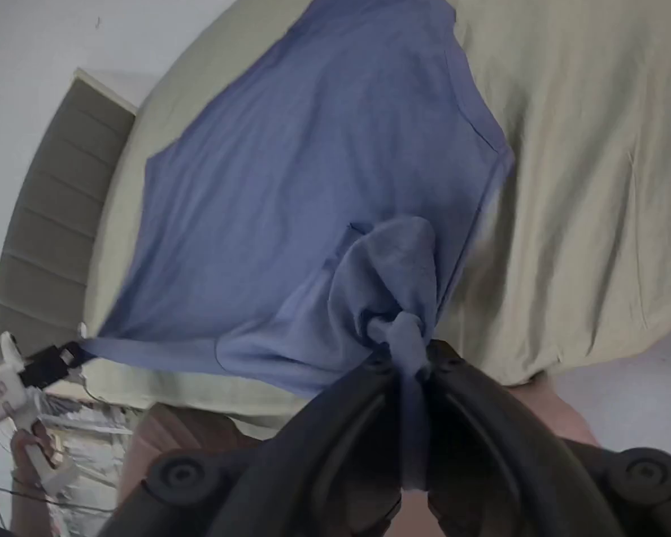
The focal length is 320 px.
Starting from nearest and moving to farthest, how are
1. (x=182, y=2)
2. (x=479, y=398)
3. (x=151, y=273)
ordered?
(x=479, y=398)
(x=151, y=273)
(x=182, y=2)

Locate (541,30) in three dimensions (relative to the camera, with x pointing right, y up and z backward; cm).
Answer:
(17.8, 21.3, -18.9)

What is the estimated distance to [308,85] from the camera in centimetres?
34.2

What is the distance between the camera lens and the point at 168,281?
0.43 metres

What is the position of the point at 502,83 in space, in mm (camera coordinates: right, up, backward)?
(133, 151, -206)

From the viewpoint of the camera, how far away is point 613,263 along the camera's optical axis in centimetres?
14.2

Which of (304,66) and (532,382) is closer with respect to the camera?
(532,382)

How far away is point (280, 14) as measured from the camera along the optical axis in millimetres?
512

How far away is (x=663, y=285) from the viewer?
0.12 m

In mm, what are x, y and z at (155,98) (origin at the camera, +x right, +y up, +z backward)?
(-712, 581, -984)

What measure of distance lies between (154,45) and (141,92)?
0.27 m

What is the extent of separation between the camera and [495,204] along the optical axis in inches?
7.67

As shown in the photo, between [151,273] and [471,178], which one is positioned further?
[151,273]

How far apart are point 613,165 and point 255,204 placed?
337 mm

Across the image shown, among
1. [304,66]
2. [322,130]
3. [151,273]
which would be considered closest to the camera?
[322,130]

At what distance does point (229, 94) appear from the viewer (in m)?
0.48

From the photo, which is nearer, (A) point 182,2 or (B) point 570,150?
(B) point 570,150

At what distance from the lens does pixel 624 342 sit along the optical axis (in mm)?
140

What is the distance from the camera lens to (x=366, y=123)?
10.70 inches

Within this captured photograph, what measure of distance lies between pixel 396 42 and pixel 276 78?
197mm

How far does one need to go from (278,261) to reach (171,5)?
47.54 inches

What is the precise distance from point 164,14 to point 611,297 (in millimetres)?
1448

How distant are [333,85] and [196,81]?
0.57 metres
